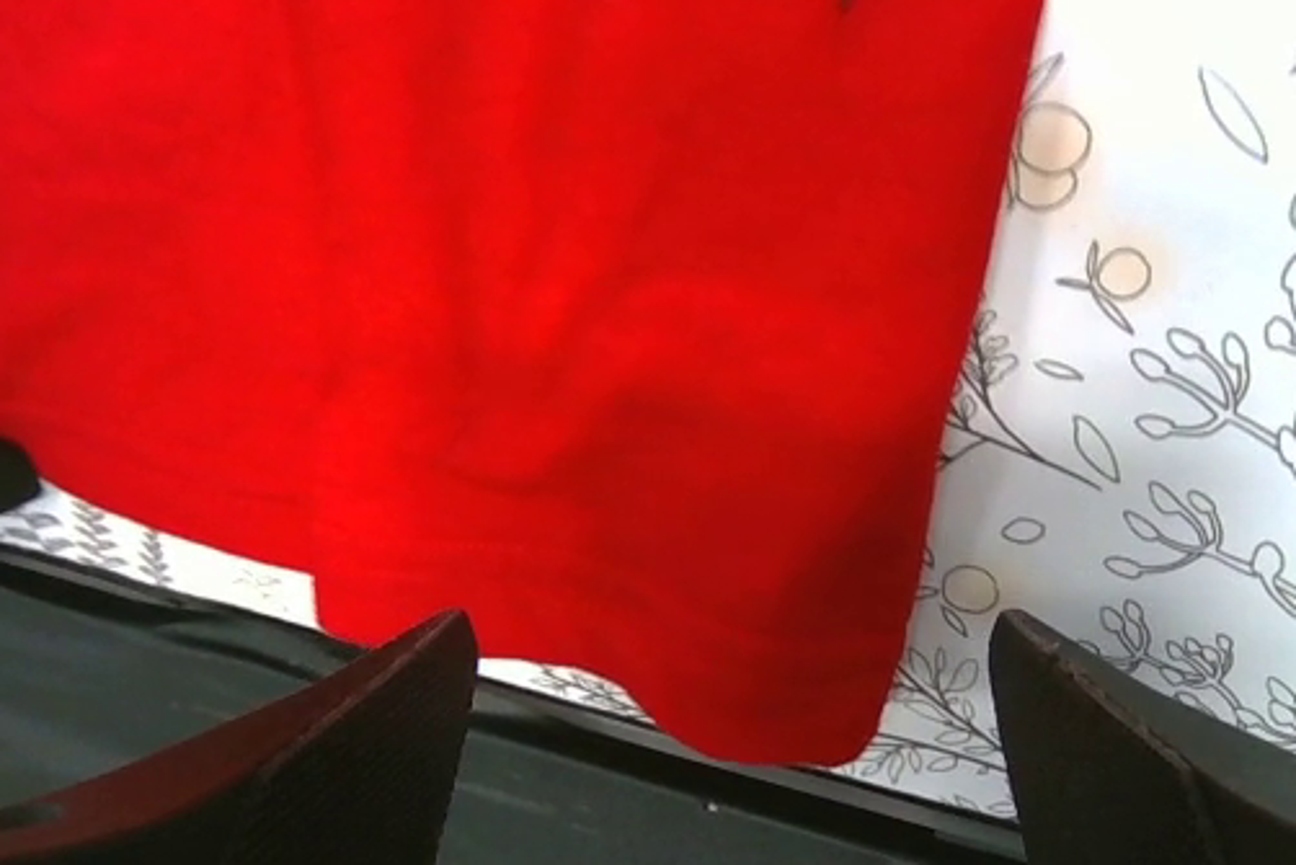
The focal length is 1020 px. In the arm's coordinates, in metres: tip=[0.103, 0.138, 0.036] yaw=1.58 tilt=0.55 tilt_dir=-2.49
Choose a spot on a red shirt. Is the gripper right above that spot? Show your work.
Red shirt: pixel (489, 246)
Spot straight below the gripper: (773, 574)
Error right in the picture ≈ -0.049 m
Error up in the picture ≈ 0.049 m
Picture right, in the arm's axes = (cos(yaw), sin(yaw)) = (cos(1.58), sin(1.58)) = (-0.009, 1.000)
Picture up, in the arm's axes = (-sin(yaw), cos(yaw)) = (-1.000, -0.009)
Move = error right × picture right + error up × picture up = -0.049 × (-0.009, 1.000) + 0.049 × (-1.000, -0.009) = (-0.049, -0.049) m
New position = tip + move = (0.103, 0.138) + (-0.049, -0.049) = (0.054, 0.089) m
Distance to move = √((-0.049)² + (-0.049)²) = 0.069 m
Lined up (within 0.02 m)? 0.069 ≥ 0.02, so no
